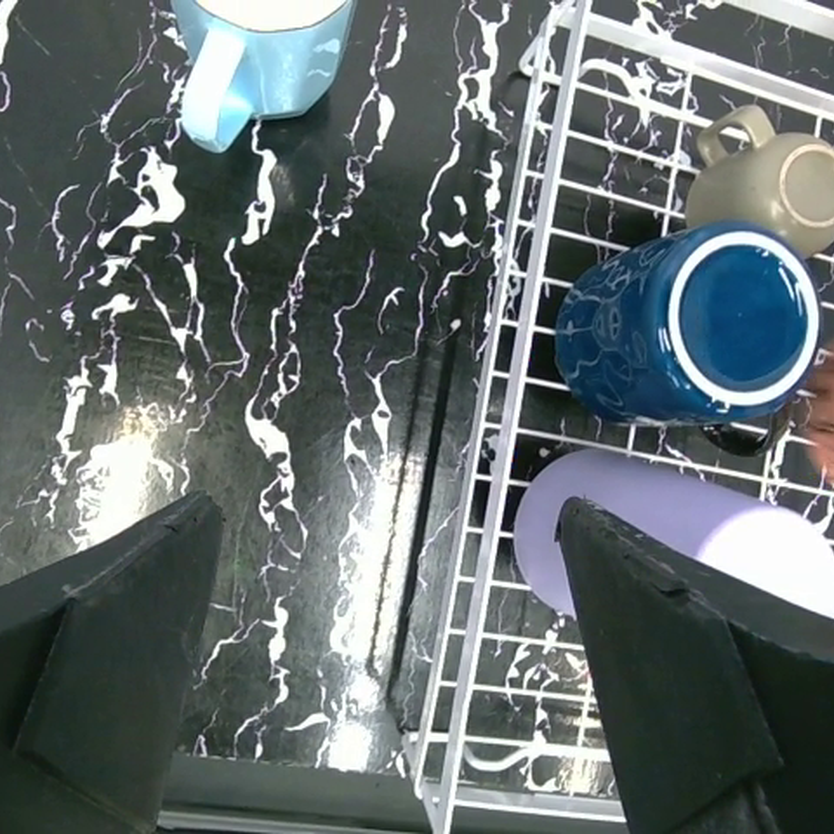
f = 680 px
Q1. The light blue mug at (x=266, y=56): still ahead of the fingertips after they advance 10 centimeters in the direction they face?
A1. Yes.

